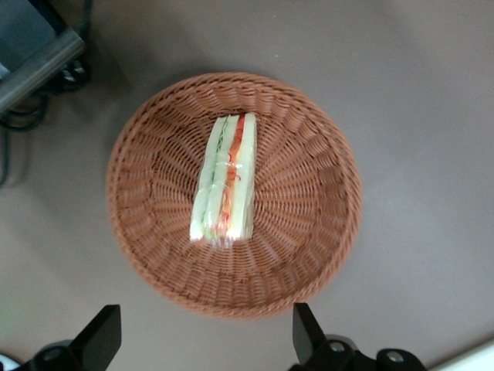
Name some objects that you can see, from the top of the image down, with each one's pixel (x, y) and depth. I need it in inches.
brown wicker basket: [308, 197]; 14.4 in
wrapped sandwich: [222, 215]; 11.3 in

